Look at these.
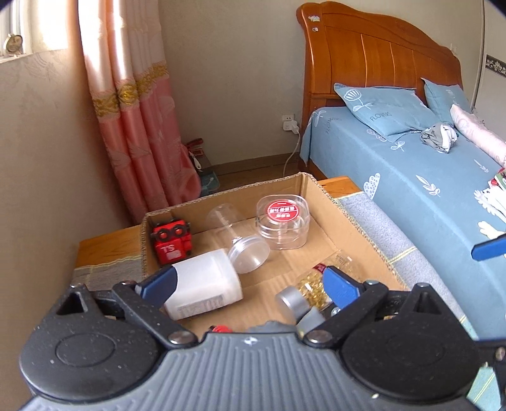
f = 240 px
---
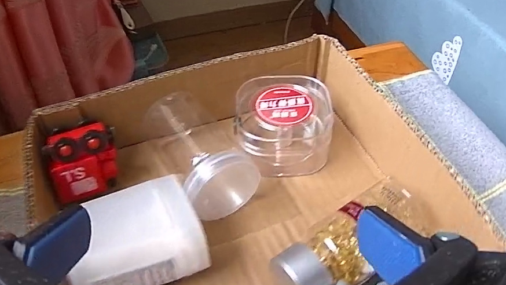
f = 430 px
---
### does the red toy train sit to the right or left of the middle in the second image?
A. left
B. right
A. left

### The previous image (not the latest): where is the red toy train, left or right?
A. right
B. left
B. left

